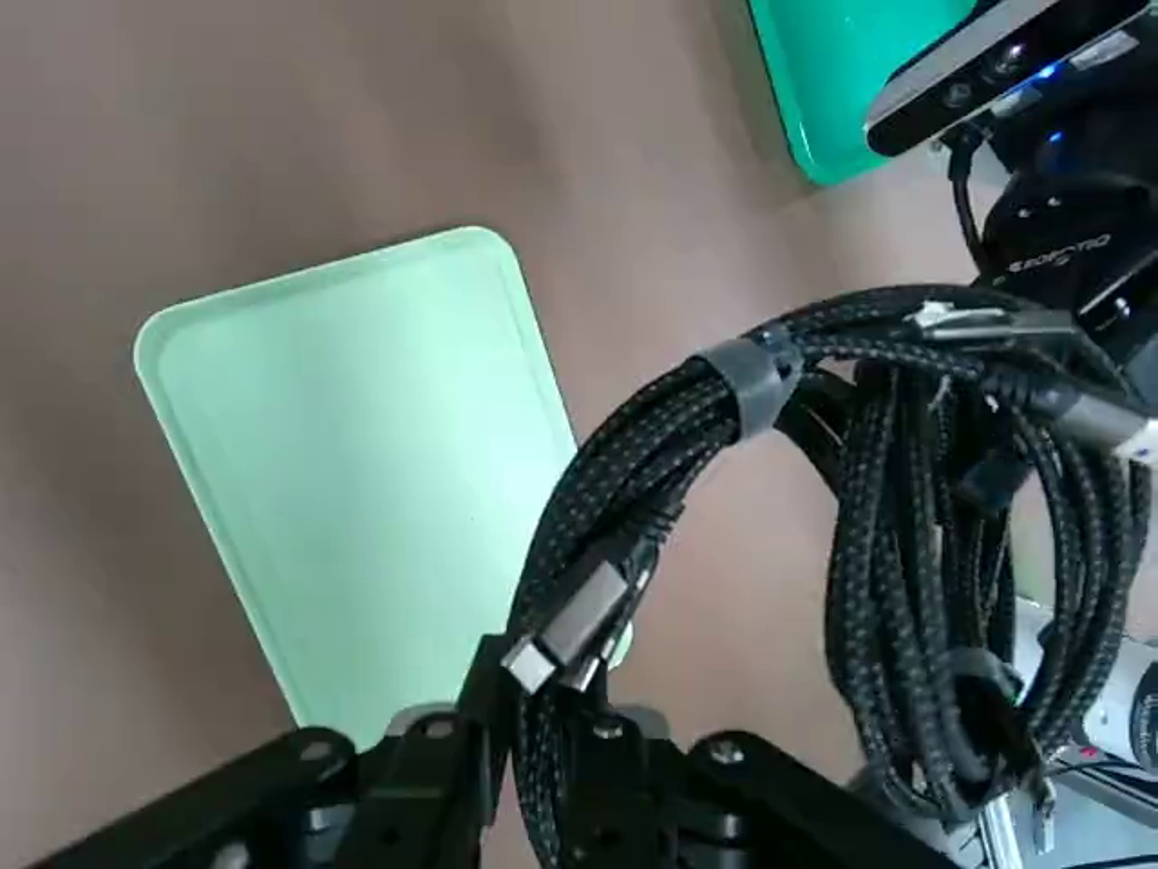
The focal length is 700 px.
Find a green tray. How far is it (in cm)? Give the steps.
Pixel: (359, 411)
Endpoints: (218, 550), (558, 394)
Size in the image = √((558 - 218)² + (550 - 394)²) = 374 px
Physical size ≈ 27.1 cm
Distance = focal length × physical size / size in the image = 700 × 27.1 / 374 = 50.7 cm
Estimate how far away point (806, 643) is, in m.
0.710
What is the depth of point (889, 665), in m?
0.170
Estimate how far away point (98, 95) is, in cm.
42.5
